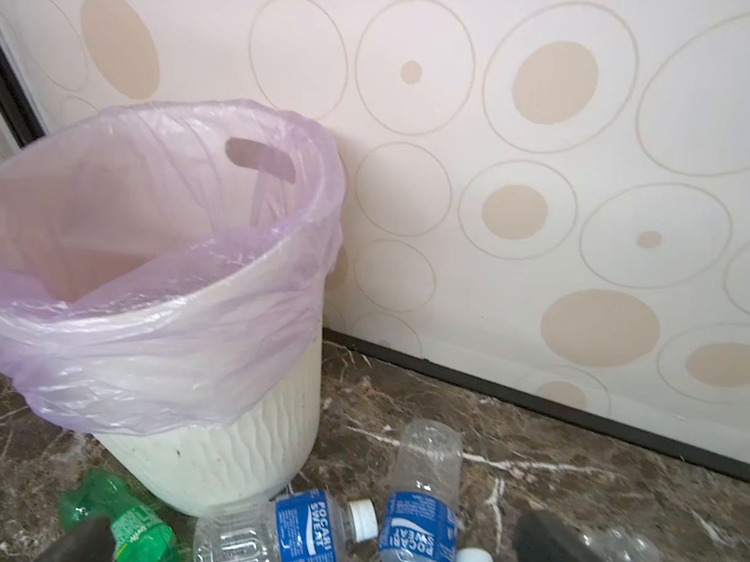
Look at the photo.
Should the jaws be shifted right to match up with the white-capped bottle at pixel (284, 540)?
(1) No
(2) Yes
1
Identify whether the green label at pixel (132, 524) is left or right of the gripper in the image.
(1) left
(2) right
1
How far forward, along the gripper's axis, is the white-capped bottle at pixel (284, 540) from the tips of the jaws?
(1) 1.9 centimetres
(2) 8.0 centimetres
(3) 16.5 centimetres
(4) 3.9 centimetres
3
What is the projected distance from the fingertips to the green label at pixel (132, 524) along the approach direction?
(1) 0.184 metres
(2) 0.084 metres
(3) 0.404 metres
1
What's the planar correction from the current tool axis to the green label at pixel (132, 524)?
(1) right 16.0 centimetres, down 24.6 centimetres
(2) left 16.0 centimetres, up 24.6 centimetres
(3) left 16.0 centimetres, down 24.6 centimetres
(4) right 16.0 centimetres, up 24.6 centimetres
3
